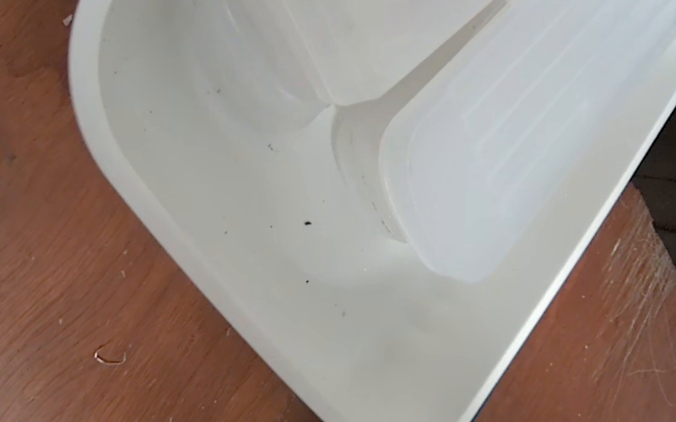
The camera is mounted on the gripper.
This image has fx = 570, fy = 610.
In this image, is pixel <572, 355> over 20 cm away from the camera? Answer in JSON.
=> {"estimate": true}
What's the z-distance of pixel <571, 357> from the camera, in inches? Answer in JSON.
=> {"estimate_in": 18.3}
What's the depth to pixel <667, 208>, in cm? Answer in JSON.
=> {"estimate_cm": 47.3}
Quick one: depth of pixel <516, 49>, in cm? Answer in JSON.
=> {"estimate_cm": 24.9}
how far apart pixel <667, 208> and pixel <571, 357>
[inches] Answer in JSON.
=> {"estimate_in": 5.6}
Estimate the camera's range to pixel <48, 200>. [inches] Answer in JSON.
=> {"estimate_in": 9.4}
